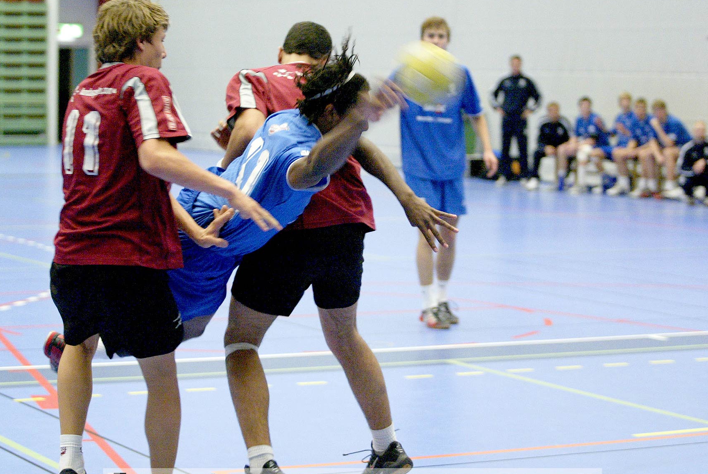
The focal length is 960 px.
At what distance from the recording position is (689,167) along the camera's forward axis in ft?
51.2

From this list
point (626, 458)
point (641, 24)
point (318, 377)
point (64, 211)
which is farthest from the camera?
point (641, 24)

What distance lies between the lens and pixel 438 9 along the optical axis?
21635 mm

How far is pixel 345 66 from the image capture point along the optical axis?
123 inches

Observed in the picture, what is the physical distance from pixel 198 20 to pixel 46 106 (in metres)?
5.15

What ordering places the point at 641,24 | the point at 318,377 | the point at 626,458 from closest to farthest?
the point at 626,458 → the point at 318,377 → the point at 641,24

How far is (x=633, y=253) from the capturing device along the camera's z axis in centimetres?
1051

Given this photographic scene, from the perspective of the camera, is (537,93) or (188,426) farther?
(537,93)

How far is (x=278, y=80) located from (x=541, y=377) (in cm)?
250

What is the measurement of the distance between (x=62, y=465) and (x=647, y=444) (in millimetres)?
2447

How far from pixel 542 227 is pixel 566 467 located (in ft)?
29.1

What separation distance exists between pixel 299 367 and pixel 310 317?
5.13ft

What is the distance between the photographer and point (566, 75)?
19449 millimetres

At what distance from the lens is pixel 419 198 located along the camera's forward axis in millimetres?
3469

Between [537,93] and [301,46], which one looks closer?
[301,46]

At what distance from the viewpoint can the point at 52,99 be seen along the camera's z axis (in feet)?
92.8

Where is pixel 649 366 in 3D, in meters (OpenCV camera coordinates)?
(1.74, 0.76, 5.66)

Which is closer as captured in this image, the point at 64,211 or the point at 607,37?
the point at 64,211

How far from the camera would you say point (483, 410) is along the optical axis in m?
4.70

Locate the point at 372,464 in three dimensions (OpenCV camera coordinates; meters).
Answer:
(0.07, 0.86, 3.62)

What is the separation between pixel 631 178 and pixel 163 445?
15.1m

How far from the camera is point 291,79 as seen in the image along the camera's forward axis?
149 inches

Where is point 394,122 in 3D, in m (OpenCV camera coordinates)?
(0.94, -2.65, 22.22)
